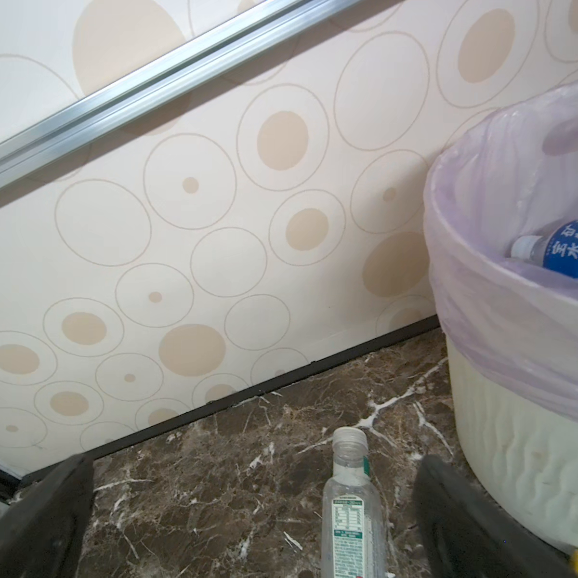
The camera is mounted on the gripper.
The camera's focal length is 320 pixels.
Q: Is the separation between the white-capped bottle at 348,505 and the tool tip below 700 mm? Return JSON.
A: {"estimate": true}
